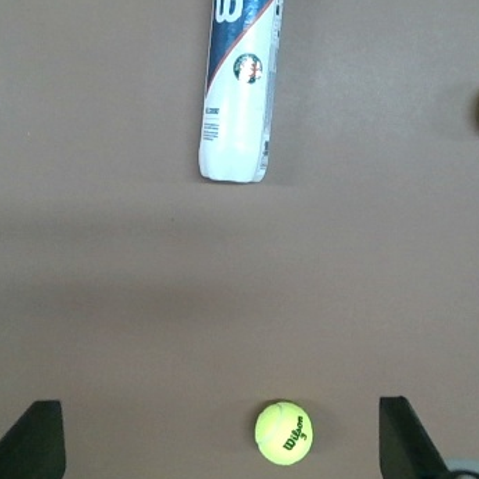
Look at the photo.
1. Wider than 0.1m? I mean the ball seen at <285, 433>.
No
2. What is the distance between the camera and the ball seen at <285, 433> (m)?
The ball seen at <285, 433> sits about 0.607m away.
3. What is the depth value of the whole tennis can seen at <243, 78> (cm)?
I'd say 54.3cm.
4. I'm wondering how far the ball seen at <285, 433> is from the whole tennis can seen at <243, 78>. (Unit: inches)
Around 15.5in.
